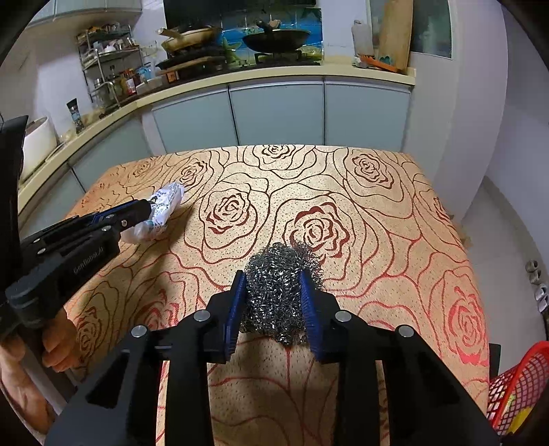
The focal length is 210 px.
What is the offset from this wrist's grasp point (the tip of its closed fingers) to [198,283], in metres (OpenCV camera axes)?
(-0.064, 0.013, 0.039)

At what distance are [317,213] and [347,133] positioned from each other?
0.74 metres

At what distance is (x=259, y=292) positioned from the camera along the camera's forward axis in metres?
0.12

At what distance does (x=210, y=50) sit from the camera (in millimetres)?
670

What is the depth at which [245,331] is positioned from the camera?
132 mm

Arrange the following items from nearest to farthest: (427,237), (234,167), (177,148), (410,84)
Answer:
(427,237) < (234,167) < (410,84) < (177,148)

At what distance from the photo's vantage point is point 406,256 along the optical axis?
0.16 metres

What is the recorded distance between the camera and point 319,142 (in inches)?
32.67

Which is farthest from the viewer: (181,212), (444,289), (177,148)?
(177,148)

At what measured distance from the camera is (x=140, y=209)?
155mm

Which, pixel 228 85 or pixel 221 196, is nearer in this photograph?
pixel 221 196

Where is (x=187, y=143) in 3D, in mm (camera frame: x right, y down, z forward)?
(-386, -369, 848)

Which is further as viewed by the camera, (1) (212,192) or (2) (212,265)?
(1) (212,192)

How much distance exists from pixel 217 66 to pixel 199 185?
2.830ft

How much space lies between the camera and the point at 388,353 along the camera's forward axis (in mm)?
60

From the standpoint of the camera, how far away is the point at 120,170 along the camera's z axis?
0.37 meters

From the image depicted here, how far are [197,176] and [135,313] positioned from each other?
0.21 meters

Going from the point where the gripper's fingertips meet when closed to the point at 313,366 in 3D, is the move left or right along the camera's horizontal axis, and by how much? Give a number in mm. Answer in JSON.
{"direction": "right", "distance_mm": 25}

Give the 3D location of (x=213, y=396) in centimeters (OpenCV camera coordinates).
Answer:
(-4.0, 11.4, 10.2)

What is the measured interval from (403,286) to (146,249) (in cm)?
25.3

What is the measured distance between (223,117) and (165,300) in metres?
0.79

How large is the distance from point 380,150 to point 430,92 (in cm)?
57.2

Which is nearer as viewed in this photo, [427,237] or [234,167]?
[427,237]

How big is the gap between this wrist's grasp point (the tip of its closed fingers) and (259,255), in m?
0.02

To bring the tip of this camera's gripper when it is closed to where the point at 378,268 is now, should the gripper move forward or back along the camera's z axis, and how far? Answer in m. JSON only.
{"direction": "forward", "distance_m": 0.030}

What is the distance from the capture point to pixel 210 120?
771 mm

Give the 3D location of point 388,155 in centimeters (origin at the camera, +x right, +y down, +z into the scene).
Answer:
(18.2, -10.9, 28.4)
